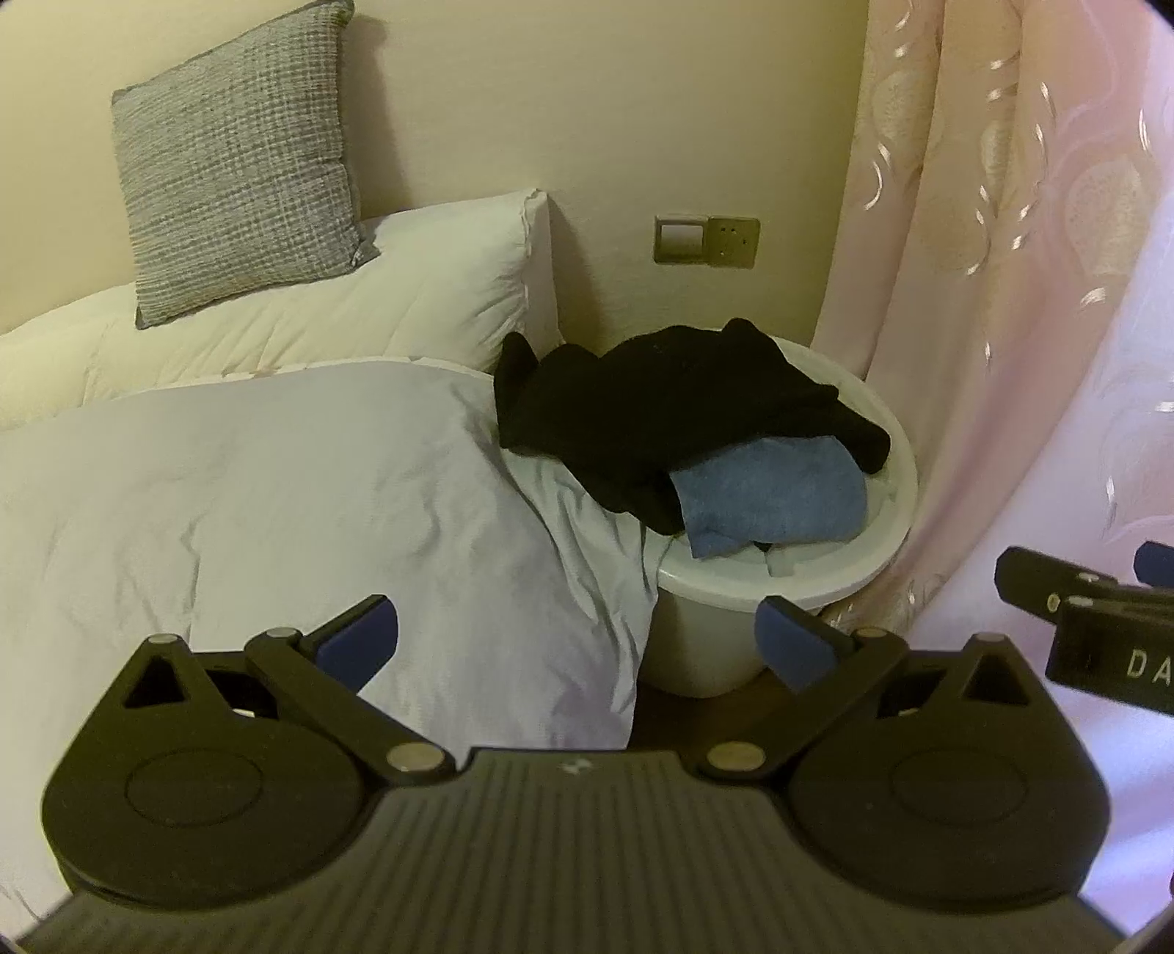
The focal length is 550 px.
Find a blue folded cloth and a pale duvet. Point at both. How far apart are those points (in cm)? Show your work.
Blue folded cloth: pixel (771, 500), depth ≈ 53.8 cm
Pale duvet: pixel (257, 514), depth ≈ 50.7 cm
Difference in the image plane ≈ 53.2 cm
Depth difference = 53.8 − 50.7 = 3.1 cm
Straight-line distance = √(difference in the image plane² + depth difference²) = √(53.2² + 3.1²) = 53.3 cm
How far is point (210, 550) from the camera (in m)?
0.49
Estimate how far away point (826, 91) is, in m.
0.60
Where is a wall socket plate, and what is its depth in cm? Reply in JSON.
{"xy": [715, 239], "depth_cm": 78.7}
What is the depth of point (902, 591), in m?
0.68
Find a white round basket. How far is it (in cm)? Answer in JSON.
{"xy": [822, 588], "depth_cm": 54.0}
